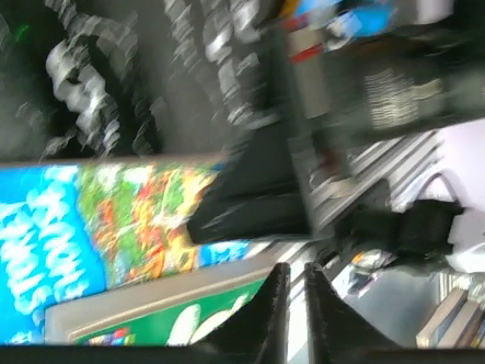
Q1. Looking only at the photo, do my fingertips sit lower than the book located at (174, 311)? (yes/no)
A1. No

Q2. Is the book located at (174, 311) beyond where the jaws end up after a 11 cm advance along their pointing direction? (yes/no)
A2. No

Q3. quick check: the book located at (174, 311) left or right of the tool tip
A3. Left

